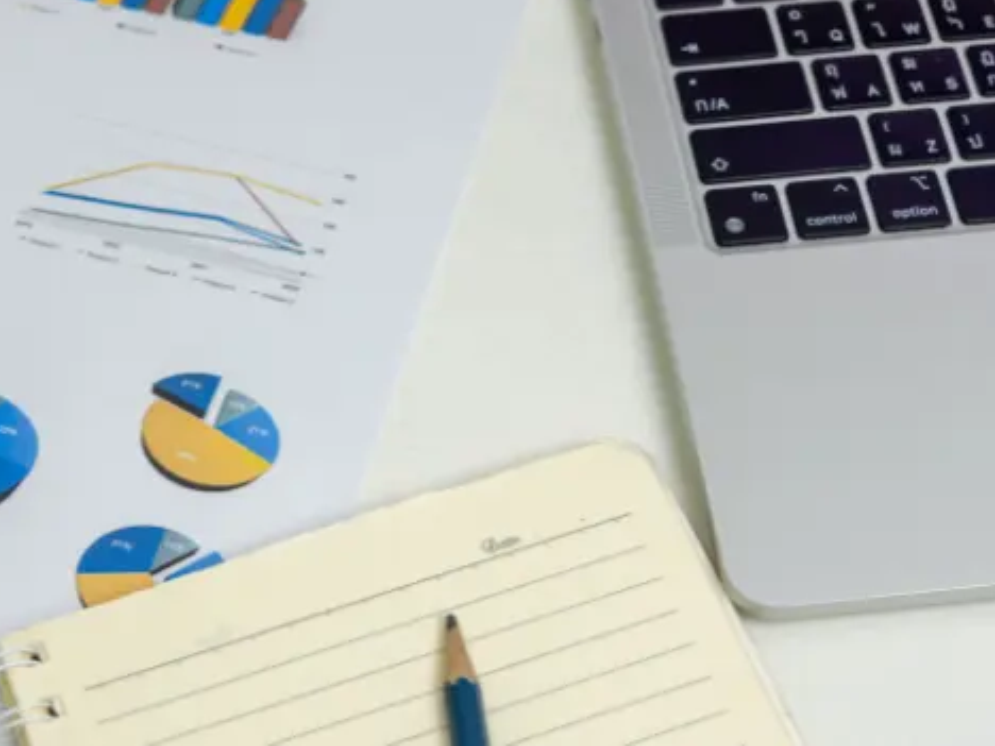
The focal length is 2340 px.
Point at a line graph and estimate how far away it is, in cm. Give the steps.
Position in the image: (186, 211)
Edge pixels: (20, 185), (339, 232)
Span in pixels = √((339 − 20)² + (232 − 185)²) = 322 px
Physical span ≈ 8.0 cm
Distance from the camera = focal length × physical span ÷ span in pixels = 2340 × 8.0 ÷ 322 = 58.1 cm
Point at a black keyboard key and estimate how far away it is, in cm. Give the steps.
Position in the image: (779, 149)
Edge pixels: (696, 156), (864, 143)
Span in pixels = √((864 − 696)² + (156 − 143)²) = 169 px
Physical span ≈ 4.1 cm
Distance from the camera = focal length × physical span ÷ span in pixels = 2340 × 4.1 ÷ 169 = 56.8 cm
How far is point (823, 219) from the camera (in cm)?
55.8
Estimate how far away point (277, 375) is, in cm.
55.7
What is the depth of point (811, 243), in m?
0.556
